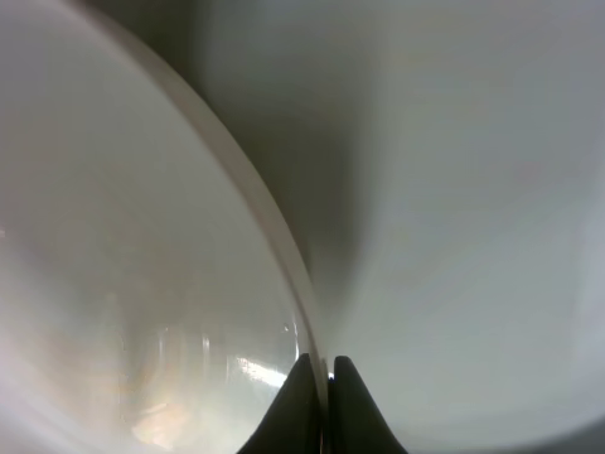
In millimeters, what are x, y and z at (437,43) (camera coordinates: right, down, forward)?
(31, -42, 92)

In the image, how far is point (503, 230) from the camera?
0.334 feet

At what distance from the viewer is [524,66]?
0.286 ft

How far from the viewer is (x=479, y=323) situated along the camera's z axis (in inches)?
4.47

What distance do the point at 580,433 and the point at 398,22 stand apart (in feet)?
0.415

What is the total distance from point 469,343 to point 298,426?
0.074 metres

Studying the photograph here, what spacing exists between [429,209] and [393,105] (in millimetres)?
29

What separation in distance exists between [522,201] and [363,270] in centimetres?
4.7

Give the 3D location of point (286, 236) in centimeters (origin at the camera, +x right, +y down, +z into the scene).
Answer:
(-0.5, 0.3, 12.6)

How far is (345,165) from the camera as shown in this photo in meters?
0.111

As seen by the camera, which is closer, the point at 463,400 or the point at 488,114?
the point at 488,114

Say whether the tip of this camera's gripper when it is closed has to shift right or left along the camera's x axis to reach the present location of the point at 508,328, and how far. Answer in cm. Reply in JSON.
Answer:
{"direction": "right", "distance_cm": 5.3}

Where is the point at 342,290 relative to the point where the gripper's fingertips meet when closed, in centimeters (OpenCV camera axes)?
(0.7, -1.5, 3.0)

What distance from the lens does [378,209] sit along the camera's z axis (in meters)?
0.112

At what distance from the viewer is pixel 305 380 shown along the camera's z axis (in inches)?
3.09

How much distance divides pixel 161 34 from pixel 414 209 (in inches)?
3.35

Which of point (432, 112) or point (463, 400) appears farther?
point (463, 400)

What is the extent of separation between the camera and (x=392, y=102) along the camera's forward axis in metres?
0.100

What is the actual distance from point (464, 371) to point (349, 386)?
0.207 ft

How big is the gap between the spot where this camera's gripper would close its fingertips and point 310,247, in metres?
0.041

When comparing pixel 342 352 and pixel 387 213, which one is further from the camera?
pixel 342 352

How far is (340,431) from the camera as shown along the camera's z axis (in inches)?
2.47

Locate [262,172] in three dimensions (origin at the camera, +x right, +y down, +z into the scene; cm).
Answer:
(-1.1, -1.6, 12.1)

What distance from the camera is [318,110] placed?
0.108 meters
